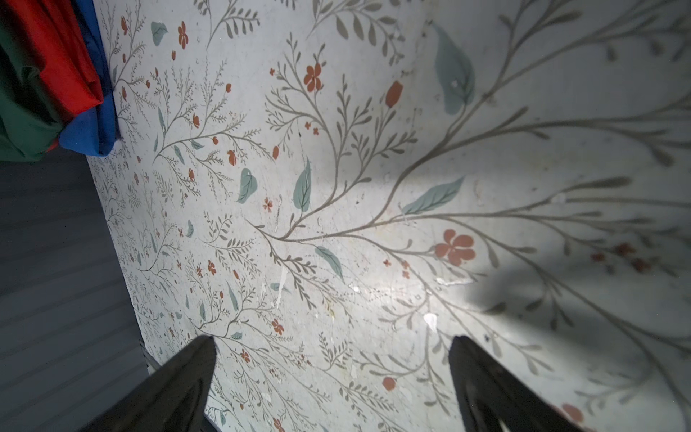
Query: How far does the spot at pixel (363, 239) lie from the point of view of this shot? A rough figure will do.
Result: ~13 centimeters
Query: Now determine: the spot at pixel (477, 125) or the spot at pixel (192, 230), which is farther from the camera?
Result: The spot at pixel (192, 230)
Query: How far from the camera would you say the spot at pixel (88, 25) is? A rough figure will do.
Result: ~29 centimeters
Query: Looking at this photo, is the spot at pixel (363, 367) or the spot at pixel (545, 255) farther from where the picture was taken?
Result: The spot at pixel (363, 367)
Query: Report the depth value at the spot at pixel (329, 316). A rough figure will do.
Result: ~16 centimeters
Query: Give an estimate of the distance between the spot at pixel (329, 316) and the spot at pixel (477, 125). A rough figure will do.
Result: ~13 centimeters
